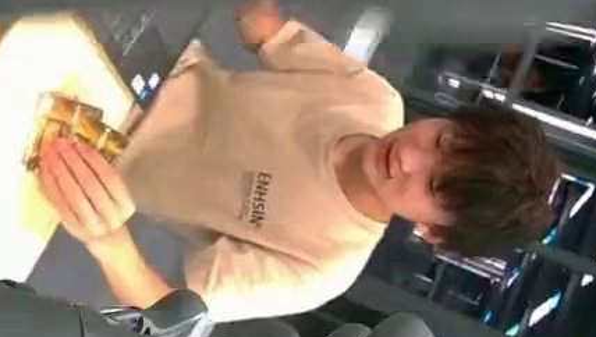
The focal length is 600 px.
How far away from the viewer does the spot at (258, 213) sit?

About 36.9 inches.

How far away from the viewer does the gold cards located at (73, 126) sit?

About 25.4 inches.

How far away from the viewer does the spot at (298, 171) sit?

About 36.7 inches.

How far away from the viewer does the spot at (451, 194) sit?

About 30.5 inches.

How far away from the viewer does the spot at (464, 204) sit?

About 30.4 inches.

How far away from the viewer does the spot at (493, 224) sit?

About 30.7 inches.

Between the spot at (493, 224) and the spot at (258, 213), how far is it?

About 13.7 inches.

